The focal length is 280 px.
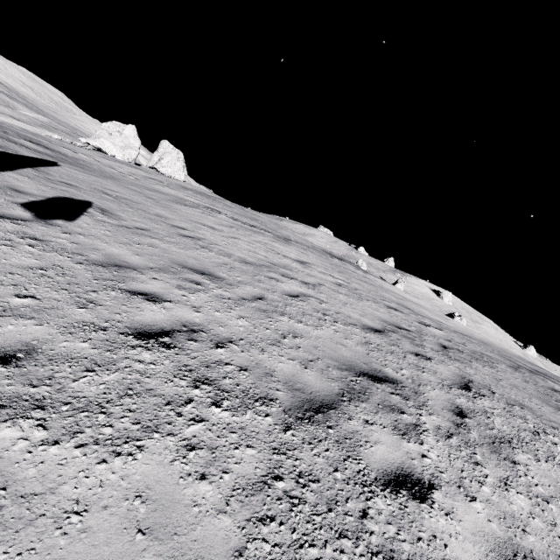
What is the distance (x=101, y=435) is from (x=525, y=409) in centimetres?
736

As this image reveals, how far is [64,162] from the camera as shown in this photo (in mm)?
13141

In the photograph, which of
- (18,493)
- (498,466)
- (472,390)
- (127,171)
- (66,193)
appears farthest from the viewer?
(127,171)

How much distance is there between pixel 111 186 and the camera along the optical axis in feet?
39.4

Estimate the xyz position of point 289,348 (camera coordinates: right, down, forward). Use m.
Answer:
(0.15, 1.12, 4.55)

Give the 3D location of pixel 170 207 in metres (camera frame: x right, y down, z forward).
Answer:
(-4.92, -3.24, 12.55)

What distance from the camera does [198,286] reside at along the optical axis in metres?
5.48

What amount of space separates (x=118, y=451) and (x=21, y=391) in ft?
3.11

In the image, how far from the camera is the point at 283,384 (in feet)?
11.9

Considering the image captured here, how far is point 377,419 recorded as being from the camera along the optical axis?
3613 millimetres

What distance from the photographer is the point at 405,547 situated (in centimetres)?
222

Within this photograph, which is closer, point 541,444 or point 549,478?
point 549,478

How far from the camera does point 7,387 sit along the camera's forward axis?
87.5 inches

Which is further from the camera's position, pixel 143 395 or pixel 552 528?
pixel 552 528

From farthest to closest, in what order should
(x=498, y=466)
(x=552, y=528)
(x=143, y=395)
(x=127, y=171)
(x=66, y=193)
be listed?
(x=127, y=171) > (x=66, y=193) > (x=498, y=466) > (x=552, y=528) > (x=143, y=395)

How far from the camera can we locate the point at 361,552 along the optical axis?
6.79 feet

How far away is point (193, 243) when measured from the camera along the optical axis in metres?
8.39

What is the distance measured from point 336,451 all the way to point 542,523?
2.34m

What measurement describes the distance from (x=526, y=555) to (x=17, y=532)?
156 inches

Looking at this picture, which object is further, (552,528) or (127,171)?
(127,171)

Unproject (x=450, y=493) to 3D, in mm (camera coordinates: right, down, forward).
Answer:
(1768, 2213, 2908)

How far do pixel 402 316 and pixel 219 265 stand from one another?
22.2ft

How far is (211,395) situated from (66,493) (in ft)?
4.51
